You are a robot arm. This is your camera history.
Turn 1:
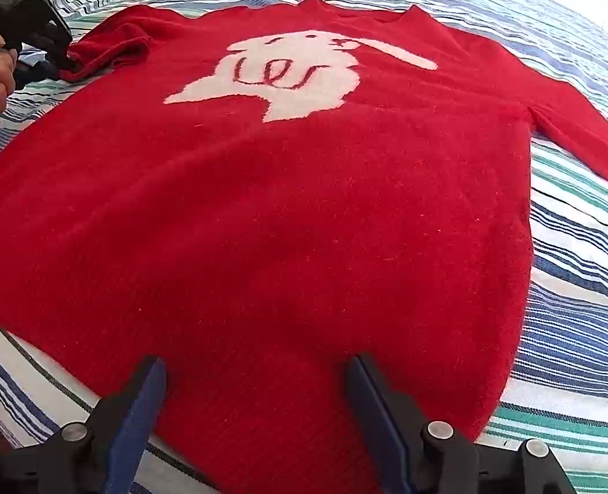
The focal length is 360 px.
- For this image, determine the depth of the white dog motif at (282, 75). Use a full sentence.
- Relative to the camera, the white dog motif at (282, 75) sits at a depth of 22.3 centimeters.
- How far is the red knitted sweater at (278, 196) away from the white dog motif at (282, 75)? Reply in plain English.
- Straight-line distance, the red knitted sweater at (278, 196) to the white dog motif at (282, 75): 13.3 centimeters.
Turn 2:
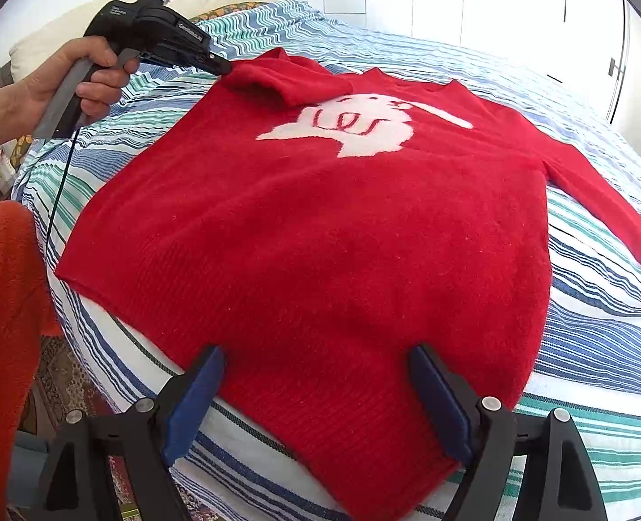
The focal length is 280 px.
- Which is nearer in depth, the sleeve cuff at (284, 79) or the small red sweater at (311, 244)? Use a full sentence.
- Of the sleeve cuff at (284, 79) and the small red sweater at (311, 244), the lower depth value goes to the small red sweater.
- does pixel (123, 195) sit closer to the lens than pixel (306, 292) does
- no
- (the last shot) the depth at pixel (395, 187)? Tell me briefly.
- Looking through the camera, pixel (395, 187) is about 14.2 centimeters away.
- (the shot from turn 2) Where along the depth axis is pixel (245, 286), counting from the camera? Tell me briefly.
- Along the camera's viewing axis, pixel (245, 286) is 10.5 centimeters out.
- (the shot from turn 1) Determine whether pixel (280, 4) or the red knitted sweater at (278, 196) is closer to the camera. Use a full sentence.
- In the depth comparison of pixel (280, 4) and the red knitted sweater at (278, 196), the closer one is the red knitted sweater at (278, 196).
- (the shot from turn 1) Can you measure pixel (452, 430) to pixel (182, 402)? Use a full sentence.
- Taking depth into account, pixel (452, 430) and pixel (182, 402) are 7.9 centimeters apart.
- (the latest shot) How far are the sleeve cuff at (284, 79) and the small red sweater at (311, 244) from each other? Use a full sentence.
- The distance from the sleeve cuff at (284, 79) to the small red sweater at (311, 244) is 23.7 centimeters.
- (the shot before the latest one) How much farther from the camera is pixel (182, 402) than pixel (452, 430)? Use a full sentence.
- Along the depth axis, pixel (182, 402) lies beyond pixel (452, 430) by 3.0 centimeters.
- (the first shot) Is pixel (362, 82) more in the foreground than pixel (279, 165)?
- no
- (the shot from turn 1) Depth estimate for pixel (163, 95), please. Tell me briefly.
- The camera sees pixel (163, 95) at a depth of 21.2 centimeters.
